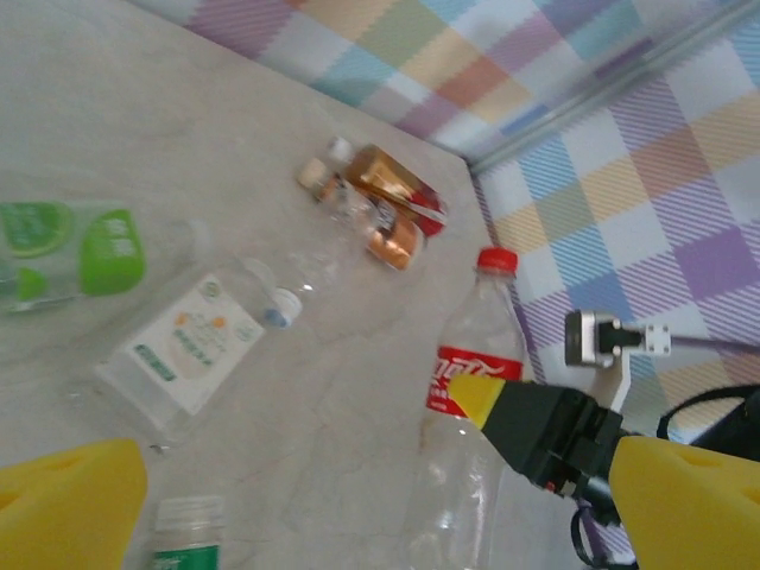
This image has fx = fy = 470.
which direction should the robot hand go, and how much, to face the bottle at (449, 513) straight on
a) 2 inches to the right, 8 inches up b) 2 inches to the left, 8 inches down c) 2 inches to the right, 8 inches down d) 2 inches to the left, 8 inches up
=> c
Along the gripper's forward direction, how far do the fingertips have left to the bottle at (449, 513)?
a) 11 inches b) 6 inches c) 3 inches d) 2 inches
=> b
